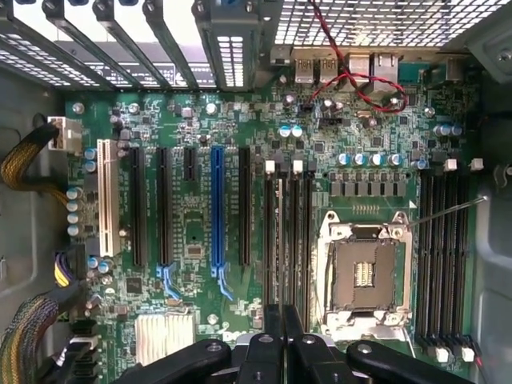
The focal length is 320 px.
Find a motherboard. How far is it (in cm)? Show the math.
Pixel: (219, 206)
Endpoints: (68, 227), (473, 219)
Apparent size = √((473 − 68)² + (227 − 219)²) = 405 px
Physical size ≈ 31.8 cm
Depth = focal length × physical size ÷ apparent size = 320 × 31.8 ÷ 405 = 25.1 cm
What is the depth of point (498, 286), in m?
0.234
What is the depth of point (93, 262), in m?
0.237
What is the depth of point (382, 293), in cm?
25.3
